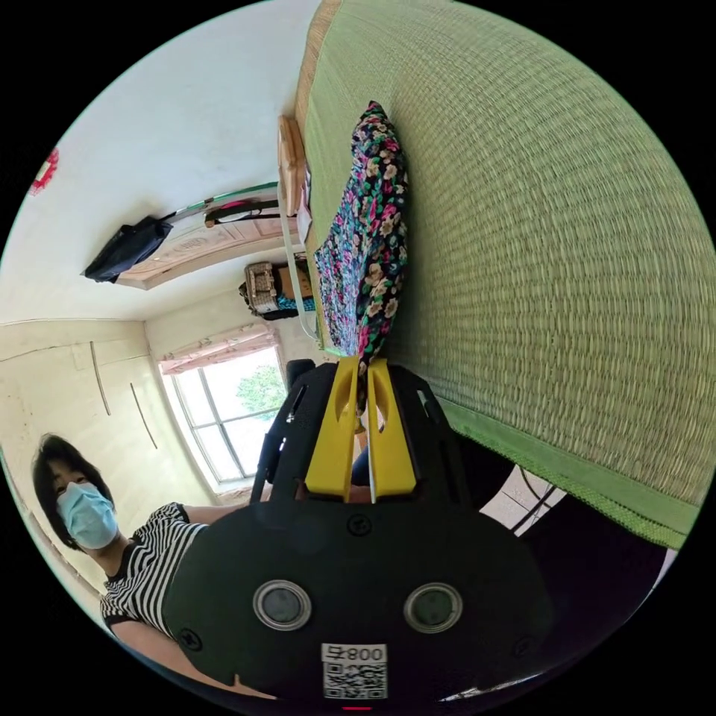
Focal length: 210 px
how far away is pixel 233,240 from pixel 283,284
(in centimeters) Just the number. 59.4
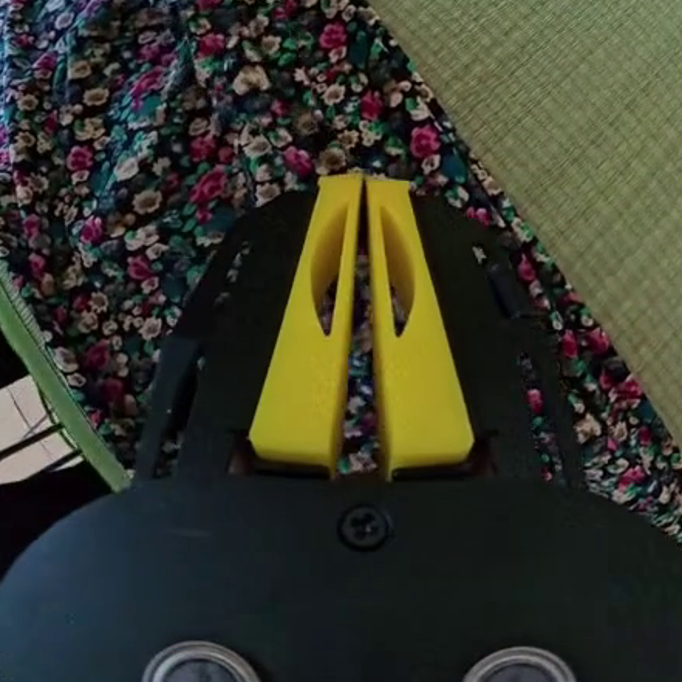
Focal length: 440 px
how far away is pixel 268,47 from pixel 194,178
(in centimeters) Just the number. 6.3
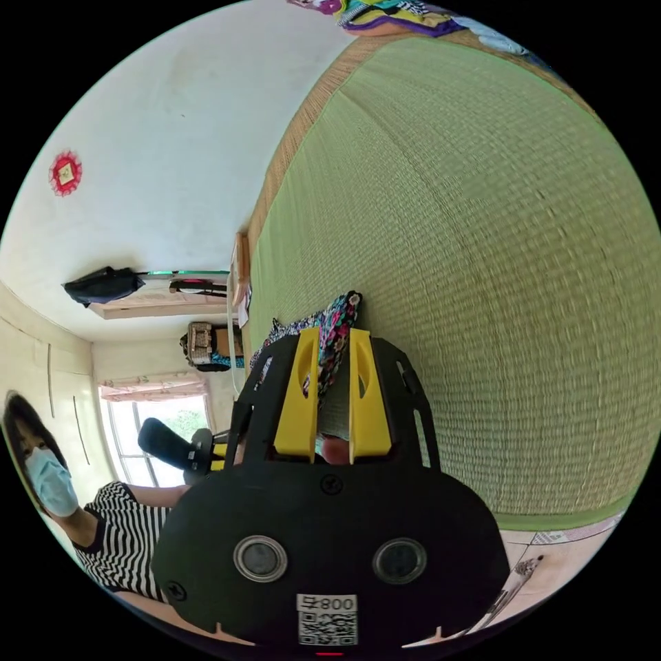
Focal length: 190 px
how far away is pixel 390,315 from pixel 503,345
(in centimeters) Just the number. 9.4
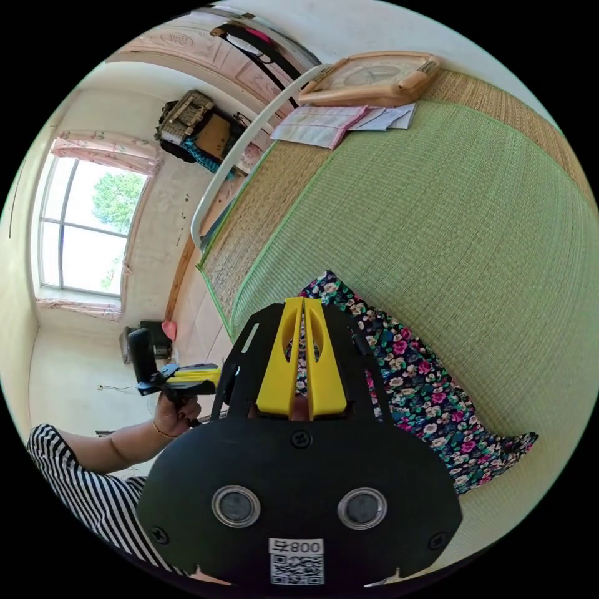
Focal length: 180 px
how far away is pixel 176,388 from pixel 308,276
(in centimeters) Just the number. 24.0
